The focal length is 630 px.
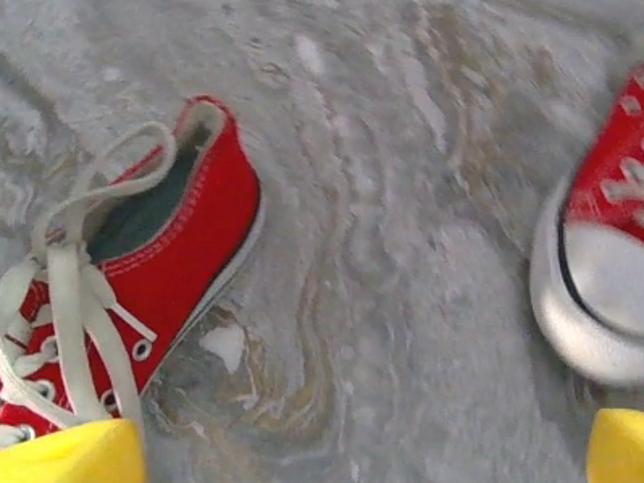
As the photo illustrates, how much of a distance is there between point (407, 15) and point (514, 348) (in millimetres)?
215

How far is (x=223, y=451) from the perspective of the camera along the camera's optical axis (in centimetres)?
26.4

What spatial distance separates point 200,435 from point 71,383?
0.07 m

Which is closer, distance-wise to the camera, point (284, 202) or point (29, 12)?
point (284, 202)

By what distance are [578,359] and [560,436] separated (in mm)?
36

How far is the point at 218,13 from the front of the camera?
1.261ft

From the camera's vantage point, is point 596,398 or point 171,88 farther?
point 171,88

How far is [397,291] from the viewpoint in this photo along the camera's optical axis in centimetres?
29.5

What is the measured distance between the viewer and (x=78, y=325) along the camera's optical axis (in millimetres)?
215

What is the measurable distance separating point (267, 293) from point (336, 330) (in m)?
0.04

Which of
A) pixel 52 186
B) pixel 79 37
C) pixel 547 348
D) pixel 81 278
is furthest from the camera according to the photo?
pixel 79 37

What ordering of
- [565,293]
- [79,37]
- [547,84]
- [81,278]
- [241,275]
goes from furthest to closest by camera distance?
[79,37] → [547,84] → [241,275] → [565,293] → [81,278]

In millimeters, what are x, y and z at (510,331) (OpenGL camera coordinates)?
(86, -41, -284)

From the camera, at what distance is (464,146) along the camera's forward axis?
0.33 m

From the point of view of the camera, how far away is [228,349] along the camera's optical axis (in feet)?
0.93

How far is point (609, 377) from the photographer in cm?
24.8

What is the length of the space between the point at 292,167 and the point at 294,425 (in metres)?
0.13

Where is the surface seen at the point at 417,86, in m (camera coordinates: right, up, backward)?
(0.054, 0.088, -0.353)

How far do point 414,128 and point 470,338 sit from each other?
0.395ft

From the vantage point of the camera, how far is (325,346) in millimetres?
283

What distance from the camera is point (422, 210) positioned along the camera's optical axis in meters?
0.32

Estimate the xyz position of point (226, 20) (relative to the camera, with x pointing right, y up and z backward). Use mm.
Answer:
(-58, 135, -382)

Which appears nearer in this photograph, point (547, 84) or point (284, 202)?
point (284, 202)
